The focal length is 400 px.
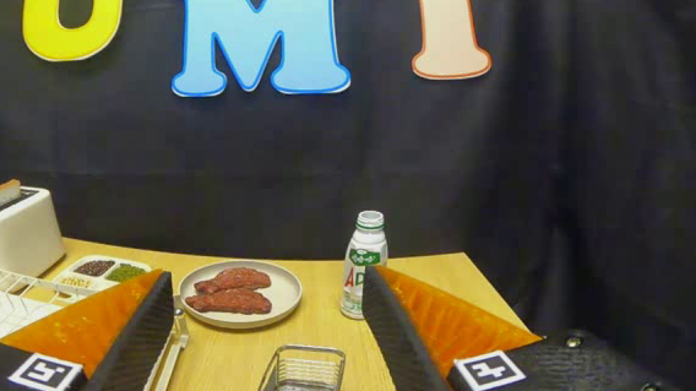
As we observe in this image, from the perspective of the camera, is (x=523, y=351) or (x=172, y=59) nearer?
(x=523, y=351)

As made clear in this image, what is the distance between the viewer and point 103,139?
0.708 m

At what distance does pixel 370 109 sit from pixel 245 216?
1.124ft

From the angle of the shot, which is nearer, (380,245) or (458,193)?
(380,245)

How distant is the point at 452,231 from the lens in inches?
32.82

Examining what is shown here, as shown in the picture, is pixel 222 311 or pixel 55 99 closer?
pixel 222 311

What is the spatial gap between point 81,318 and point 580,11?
0.937 m

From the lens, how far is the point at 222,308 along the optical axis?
0.580 meters

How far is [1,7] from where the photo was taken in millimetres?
569

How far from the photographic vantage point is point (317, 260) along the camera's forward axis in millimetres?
809

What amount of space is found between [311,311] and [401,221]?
29.0 cm

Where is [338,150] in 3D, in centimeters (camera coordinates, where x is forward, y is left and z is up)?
(75.9, 1.7, 9.8)

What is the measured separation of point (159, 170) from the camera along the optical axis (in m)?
0.742

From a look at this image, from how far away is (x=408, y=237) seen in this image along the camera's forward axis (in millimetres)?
827

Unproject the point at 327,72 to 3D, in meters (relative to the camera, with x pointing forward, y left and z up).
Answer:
(0.710, 0.034, 0.258)

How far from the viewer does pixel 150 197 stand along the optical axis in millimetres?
756

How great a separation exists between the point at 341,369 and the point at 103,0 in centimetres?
85.4

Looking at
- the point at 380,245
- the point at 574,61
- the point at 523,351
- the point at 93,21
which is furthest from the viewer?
the point at 574,61

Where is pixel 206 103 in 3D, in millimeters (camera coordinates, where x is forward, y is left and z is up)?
(711, 269, 197)

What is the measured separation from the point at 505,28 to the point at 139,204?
0.864 metres

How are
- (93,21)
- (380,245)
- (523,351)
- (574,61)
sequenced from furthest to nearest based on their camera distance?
1. (574,61)
2. (93,21)
3. (380,245)
4. (523,351)

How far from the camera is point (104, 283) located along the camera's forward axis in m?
0.590

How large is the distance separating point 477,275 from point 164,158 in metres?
0.660
